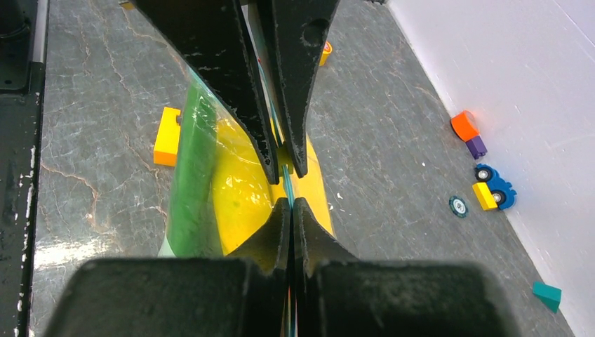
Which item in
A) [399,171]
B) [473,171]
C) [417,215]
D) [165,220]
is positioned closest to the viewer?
[165,220]

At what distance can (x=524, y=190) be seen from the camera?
56.8 centimetres

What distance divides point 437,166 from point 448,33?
1.101 feet

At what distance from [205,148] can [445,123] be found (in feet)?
1.967

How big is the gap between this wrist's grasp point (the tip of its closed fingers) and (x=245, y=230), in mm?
31

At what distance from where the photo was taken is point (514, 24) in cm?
56.2

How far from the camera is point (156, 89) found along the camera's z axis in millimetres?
411

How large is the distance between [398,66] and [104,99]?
0.572 meters

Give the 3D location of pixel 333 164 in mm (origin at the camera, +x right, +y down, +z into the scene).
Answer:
(58, -8, 466)

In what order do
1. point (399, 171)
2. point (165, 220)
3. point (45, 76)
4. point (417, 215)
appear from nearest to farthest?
point (165, 220) < point (45, 76) < point (417, 215) < point (399, 171)

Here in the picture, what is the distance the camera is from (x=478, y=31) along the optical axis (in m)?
0.621

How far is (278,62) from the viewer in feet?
0.291

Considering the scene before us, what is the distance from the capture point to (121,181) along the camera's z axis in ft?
1.109

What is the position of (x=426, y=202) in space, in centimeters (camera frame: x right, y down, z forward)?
(21.7, 5.5, 50.4)

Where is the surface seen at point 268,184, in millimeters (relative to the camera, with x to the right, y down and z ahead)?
(-15, 8, 162)

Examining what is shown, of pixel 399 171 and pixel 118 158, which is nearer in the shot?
pixel 118 158

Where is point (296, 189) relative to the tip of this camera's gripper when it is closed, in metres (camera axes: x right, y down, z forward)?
(0.002, -0.007, 0.001)

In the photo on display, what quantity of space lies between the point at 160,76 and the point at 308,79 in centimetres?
39.3

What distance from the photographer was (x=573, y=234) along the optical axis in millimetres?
507

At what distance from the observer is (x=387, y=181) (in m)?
0.492

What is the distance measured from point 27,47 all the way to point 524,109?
0.774 meters

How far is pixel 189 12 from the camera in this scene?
6.7cm

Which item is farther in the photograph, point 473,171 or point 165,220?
point 473,171

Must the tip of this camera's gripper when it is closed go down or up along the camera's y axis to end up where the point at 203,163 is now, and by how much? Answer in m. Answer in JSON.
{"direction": "up", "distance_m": 0.020}

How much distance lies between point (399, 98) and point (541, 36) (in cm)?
25.2

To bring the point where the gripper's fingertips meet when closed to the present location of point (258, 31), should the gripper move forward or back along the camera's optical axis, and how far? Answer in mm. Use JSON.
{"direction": "back", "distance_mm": 63}

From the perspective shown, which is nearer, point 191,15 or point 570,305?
point 191,15
